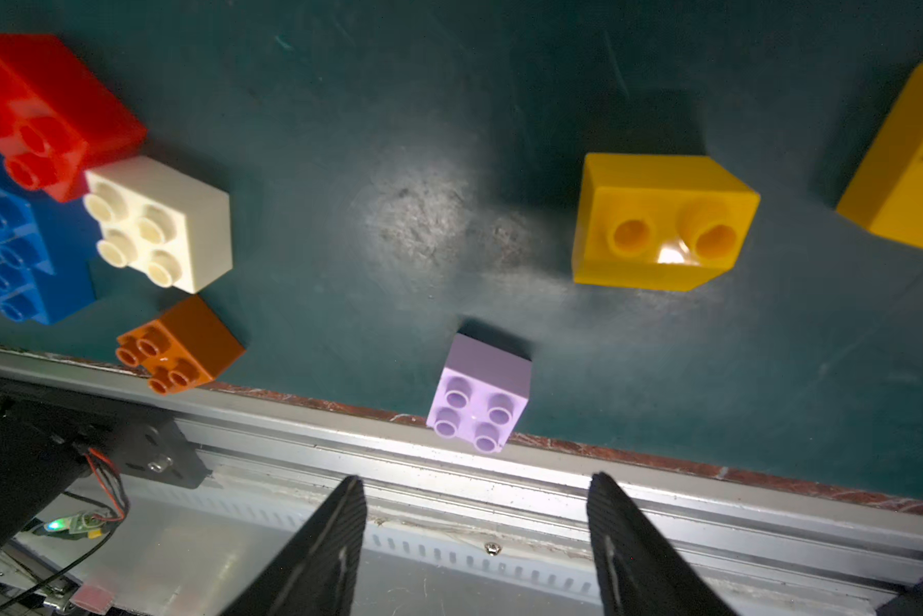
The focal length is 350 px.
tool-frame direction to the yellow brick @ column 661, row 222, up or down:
up
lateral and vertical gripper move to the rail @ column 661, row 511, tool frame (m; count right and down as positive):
(0.097, 0.078)
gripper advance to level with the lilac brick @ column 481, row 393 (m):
0.035
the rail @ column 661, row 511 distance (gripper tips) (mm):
134
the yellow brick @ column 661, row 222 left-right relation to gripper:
right
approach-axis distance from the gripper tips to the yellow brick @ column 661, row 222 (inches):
0.5
